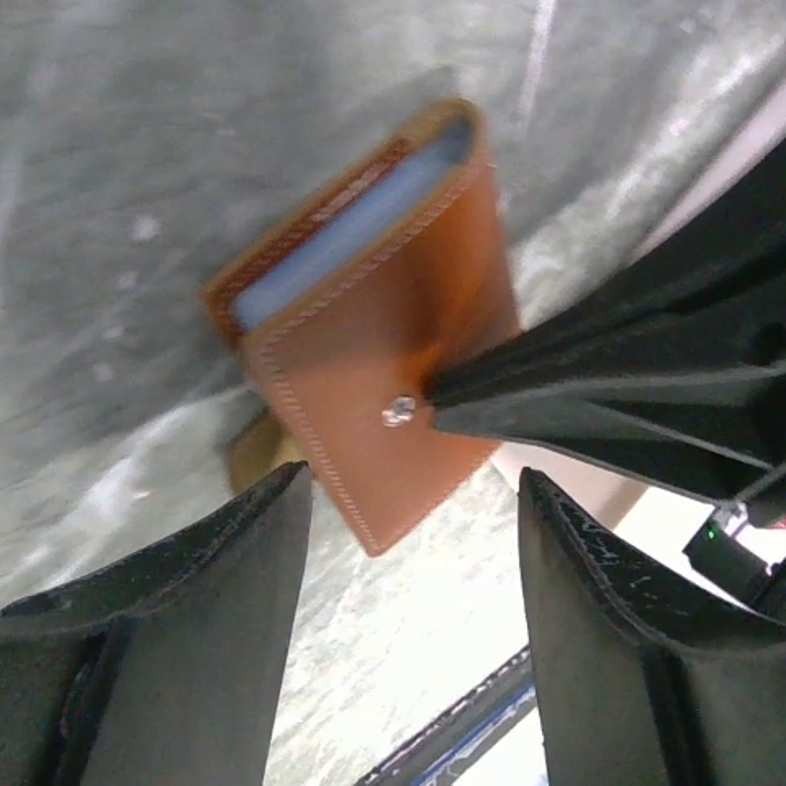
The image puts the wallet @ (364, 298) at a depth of 14 cm.
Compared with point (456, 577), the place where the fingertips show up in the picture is higher.
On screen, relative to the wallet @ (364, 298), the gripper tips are lower.
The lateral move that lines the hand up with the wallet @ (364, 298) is 1 cm left.
